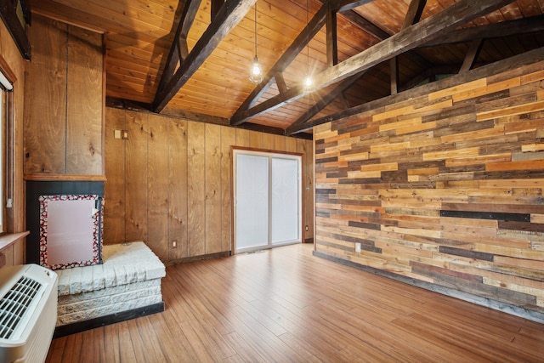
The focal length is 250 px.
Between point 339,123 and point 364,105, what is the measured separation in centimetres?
52

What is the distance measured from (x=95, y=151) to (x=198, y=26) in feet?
6.17

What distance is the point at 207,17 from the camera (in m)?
2.95

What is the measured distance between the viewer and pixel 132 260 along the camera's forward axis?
2863 millimetres

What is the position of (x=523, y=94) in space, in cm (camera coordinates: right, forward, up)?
(254, 254, 88)

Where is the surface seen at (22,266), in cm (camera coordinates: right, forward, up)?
(-177, 178, -60)

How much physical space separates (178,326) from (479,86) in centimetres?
406

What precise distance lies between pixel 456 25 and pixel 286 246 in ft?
15.3

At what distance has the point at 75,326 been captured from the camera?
2.27 metres

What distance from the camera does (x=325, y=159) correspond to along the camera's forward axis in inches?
181

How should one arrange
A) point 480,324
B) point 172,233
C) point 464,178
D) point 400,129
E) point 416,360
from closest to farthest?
point 416,360 < point 480,324 < point 464,178 < point 400,129 < point 172,233

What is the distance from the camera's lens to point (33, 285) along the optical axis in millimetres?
1613

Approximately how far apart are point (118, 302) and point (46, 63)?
2509 millimetres

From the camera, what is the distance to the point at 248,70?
3912 millimetres

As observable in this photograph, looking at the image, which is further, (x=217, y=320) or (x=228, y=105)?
(x=228, y=105)

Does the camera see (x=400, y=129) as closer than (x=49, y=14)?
No

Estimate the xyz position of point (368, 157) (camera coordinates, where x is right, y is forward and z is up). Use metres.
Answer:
(1.50, 3.90, 0.37)

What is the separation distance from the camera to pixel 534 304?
2.44 metres

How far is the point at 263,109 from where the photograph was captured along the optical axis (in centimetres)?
400

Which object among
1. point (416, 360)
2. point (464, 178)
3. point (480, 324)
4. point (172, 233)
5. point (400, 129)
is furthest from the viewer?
point (172, 233)

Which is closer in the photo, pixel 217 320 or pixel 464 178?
pixel 217 320

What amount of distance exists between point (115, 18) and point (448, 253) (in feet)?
15.4

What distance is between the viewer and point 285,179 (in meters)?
5.77
